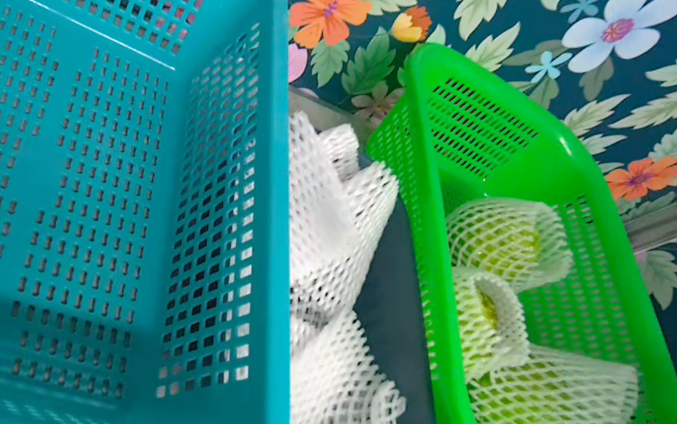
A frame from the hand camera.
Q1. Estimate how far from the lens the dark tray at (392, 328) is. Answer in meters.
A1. 0.386 meters

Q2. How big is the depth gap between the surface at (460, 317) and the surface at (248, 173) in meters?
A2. 0.086 meters

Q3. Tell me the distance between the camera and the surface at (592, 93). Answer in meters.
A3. 0.633 meters

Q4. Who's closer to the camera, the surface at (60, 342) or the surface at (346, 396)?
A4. The surface at (60, 342)

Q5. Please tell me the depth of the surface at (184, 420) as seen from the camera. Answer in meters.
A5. 0.249 meters

